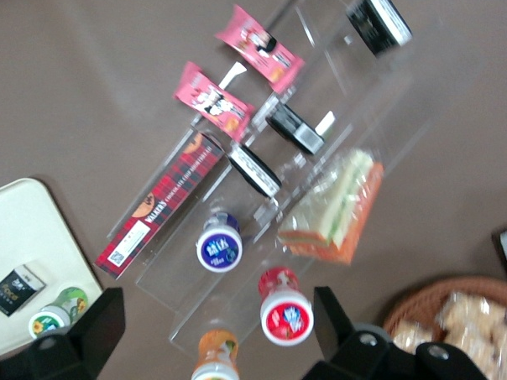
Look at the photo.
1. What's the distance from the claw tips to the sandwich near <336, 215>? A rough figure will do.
Looks like 19 centimeters.
